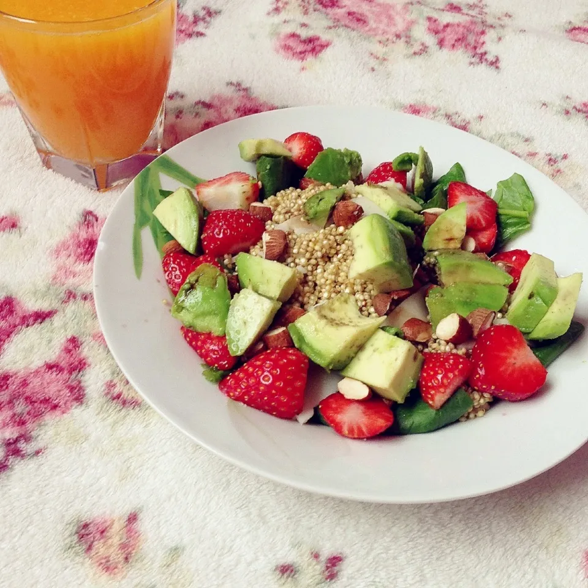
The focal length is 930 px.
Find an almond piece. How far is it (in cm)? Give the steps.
Location: (454, 329)
Endpoints: (437, 327), (471, 331)
Apparent size = √((471 - 437)² + (331 - 327)²) = 34 px
True size ≈ 1.5 cm
Distance from the camera = focal length · true size / apparent size = 930 · 1.5 / 34 = 41.0 cm
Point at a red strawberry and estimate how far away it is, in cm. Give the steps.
Location: (271, 382)
Endpoints: (220, 391), (305, 376)
Apparent size = √((305 - 220)² + (391 - 376)²) = 86 px
True size ≈ 3.5 cm
Distance from the camera = focal length · true size / apparent size = 930 · 3.5 / 86 = 37.8 cm
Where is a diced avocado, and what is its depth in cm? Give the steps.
Location: (333, 332)
Endpoints: (295, 344), (384, 317)
Apparent size = √((384 - 295)² + (344 - 317)²) = 93 px
True size ≈ 4.0 cm
Distance from the camera = focal length · true size / apparent size = 930 · 4.0 / 93 = 40.0 cm
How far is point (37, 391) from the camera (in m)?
0.409
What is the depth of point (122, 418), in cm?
40.3
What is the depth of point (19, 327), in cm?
43.4
